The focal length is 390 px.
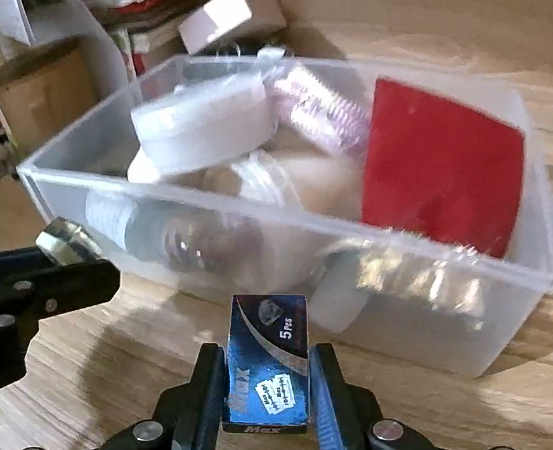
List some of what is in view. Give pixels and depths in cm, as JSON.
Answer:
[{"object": "small blue blade box", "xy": [267, 365], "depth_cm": 11.9}]

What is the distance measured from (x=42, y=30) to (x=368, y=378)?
402mm

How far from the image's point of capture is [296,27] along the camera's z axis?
0.348 m

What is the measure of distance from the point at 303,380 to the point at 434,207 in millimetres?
82

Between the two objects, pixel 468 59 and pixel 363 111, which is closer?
pixel 363 111

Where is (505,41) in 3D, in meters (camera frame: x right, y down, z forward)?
(0.201, -0.166, 0.276)

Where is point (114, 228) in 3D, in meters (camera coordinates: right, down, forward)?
(-0.080, 0.001, 0.184)

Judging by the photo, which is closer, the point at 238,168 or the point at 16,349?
the point at 16,349

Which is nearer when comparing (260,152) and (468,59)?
(260,152)

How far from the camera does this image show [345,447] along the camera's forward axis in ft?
0.226

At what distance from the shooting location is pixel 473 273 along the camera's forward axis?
11.0cm

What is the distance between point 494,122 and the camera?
0.156 meters

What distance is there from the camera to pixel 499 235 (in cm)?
14.2

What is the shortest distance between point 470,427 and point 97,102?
37.6cm

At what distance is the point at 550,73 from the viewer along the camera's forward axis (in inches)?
10.69

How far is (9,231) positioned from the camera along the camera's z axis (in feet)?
0.900

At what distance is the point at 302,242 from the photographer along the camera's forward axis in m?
0.135

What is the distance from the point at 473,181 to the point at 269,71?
0.111 metres
